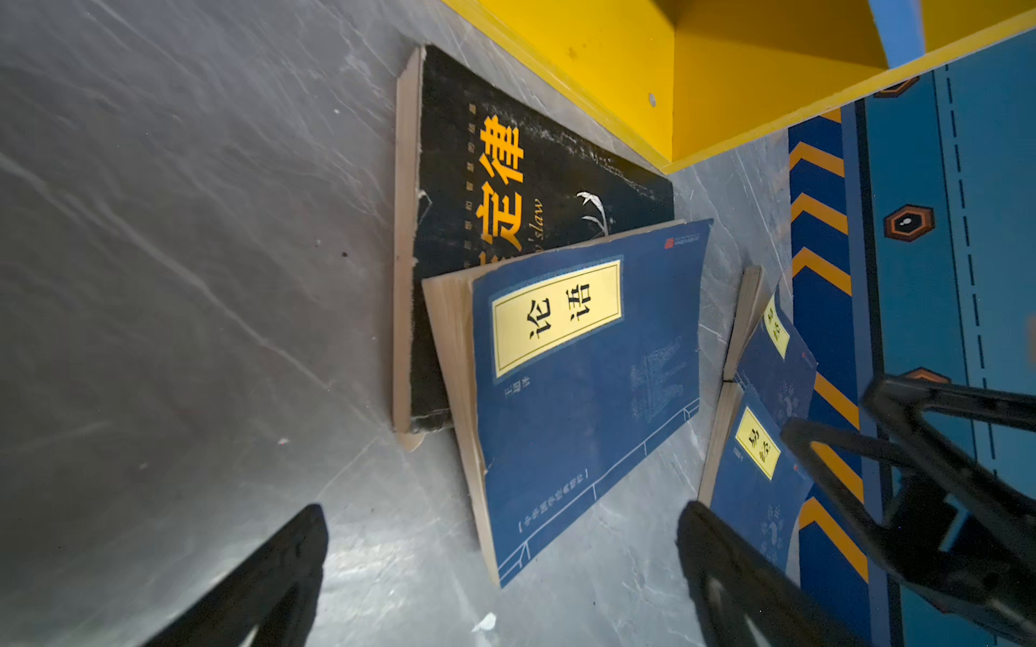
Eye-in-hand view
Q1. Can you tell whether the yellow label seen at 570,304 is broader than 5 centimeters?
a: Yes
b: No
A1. b

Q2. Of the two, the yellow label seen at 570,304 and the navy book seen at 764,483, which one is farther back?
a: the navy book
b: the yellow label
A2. a

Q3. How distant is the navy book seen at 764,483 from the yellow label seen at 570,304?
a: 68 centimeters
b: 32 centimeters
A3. b

